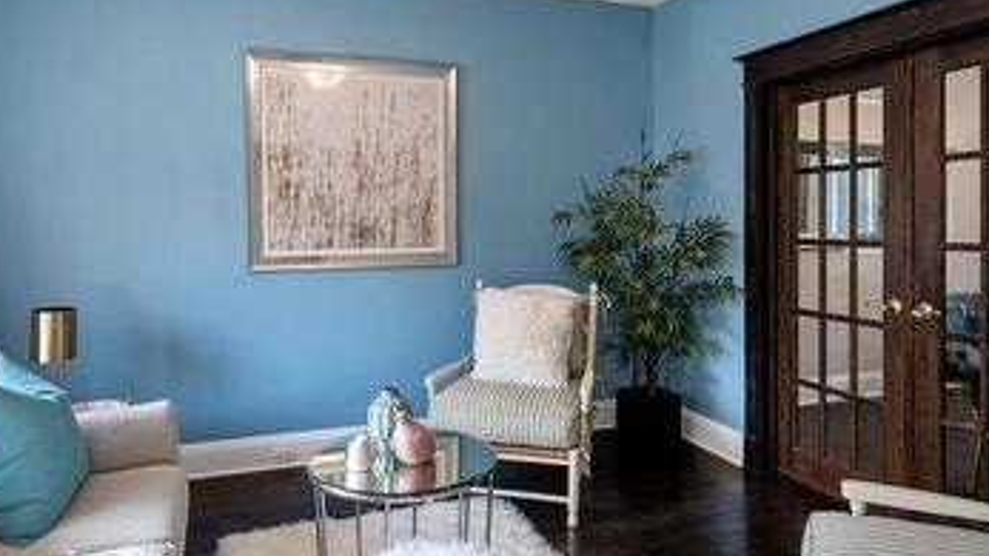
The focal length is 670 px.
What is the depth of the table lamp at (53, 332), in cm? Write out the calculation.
Edges: (53, 305), (53, 365)
Real size ≈ 24.2 cm
Apparent size = 365 − 305 = 60 px
Distance = focal length × real size / apparent size = 670 × 24.2 / 60 = 270.2 cm
